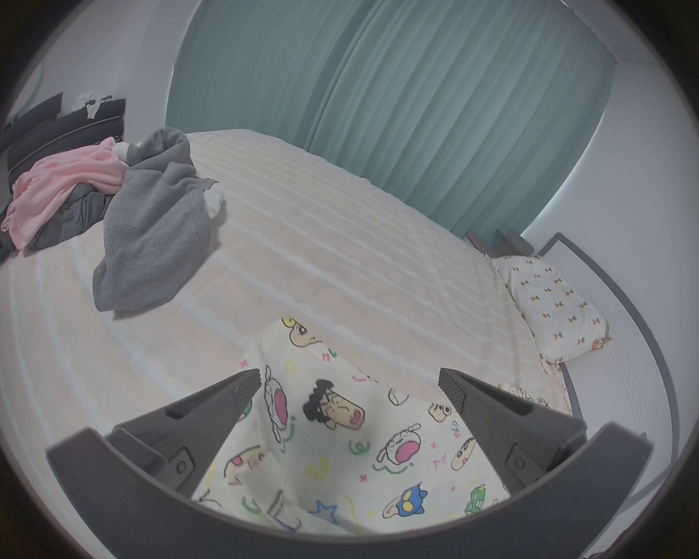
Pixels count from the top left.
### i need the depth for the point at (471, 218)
Roughly 123.1 centimetres

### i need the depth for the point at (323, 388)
Roughly 17.5 centimetres

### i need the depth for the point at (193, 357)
Roughly 14.1 centimetres

